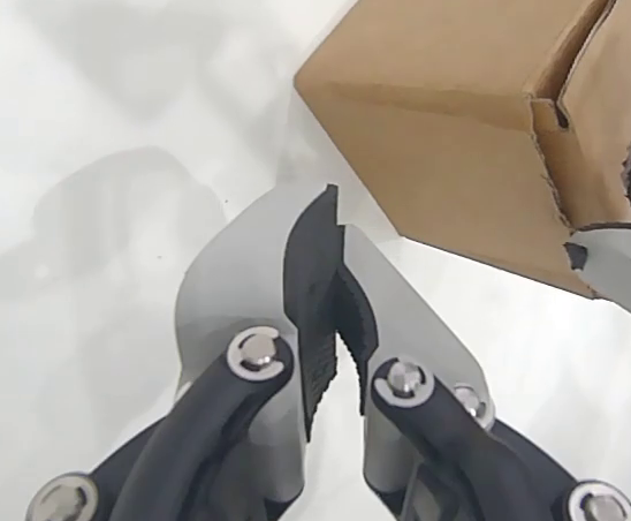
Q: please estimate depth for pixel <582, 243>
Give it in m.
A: about 0.121 meters
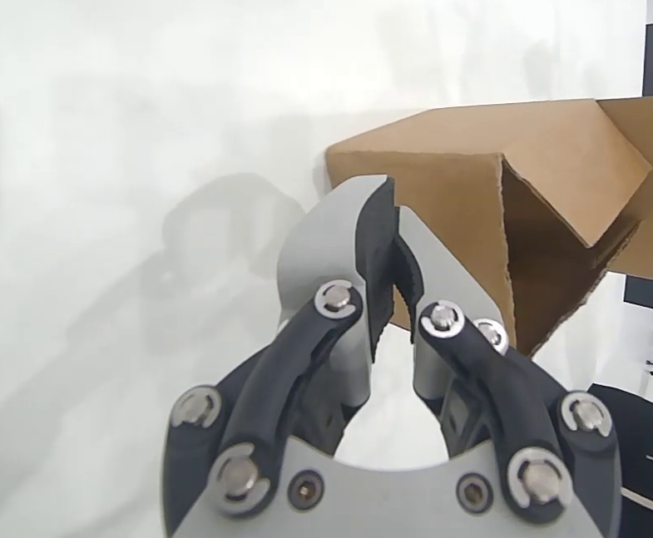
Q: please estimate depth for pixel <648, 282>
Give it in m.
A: about 0.934 meters
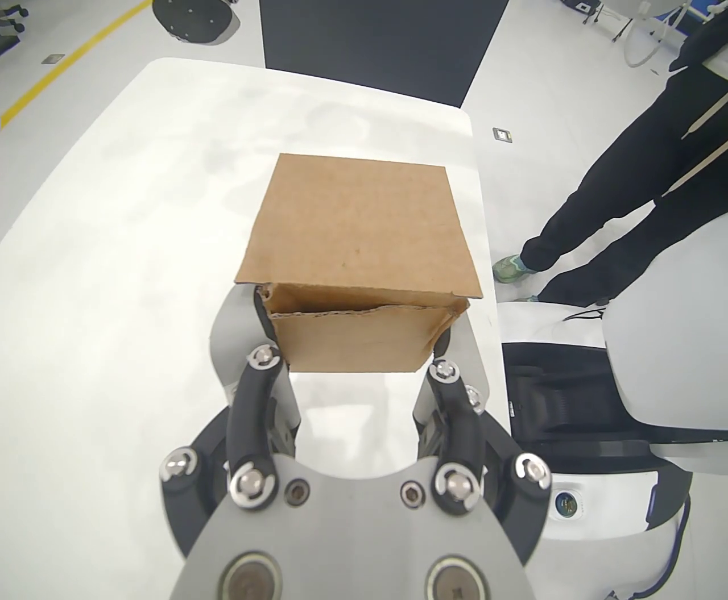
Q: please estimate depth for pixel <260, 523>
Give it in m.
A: about 0.052 meters
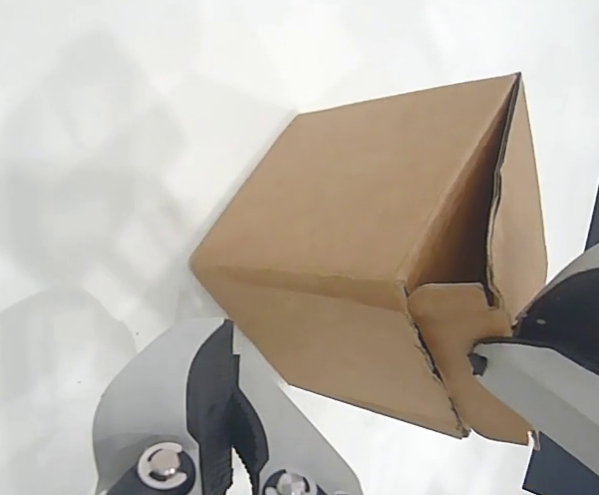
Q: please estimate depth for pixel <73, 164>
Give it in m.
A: about 0.141 meters
